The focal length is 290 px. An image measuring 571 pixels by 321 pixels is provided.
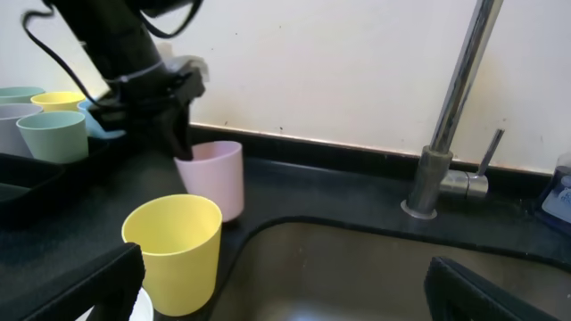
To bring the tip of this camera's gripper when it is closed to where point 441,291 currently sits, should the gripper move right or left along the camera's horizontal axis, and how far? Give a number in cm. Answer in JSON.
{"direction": "right", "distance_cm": 4.8}

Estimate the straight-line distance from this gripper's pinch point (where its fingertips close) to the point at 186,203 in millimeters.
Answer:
199

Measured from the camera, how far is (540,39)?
41.3cm

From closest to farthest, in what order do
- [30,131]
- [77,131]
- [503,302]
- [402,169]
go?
[503,302], [30,131], [77,131], [402,169]

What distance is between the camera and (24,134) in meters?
0.38

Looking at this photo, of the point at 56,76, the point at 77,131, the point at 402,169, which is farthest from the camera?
the point at 56,76

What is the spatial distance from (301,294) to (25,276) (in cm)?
27.3

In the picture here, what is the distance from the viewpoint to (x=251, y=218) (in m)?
0.38

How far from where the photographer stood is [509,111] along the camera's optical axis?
18.02 inches

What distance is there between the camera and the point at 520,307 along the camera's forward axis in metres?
0.07

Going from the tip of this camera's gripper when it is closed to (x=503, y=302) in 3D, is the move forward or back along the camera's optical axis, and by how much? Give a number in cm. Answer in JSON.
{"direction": "back", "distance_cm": 3.1}

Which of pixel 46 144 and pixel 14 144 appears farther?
pixel 14 144

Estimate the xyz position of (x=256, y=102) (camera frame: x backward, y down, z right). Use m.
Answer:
(-0.502, -0.105, -0.047)

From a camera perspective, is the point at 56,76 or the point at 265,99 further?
the point at 56,76

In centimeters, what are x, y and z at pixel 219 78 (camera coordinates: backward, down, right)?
(-49.6, -14.4, -11.1)

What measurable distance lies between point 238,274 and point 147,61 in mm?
227

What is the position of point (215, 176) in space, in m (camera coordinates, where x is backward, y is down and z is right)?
(-0.318, 0.015, -0.075)

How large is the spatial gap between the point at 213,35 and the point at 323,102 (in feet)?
0.69

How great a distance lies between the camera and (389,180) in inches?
19.52

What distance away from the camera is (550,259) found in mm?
352

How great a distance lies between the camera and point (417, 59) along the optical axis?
1.440 ft

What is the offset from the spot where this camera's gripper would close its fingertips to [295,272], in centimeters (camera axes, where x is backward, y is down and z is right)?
(-24.2, 9.2, 1.3)

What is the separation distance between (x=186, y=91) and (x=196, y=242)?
149 mm

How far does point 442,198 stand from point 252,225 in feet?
0.96

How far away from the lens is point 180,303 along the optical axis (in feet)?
0.80

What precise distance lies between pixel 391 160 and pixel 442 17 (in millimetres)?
221

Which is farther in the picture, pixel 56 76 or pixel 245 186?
pixel 56 76
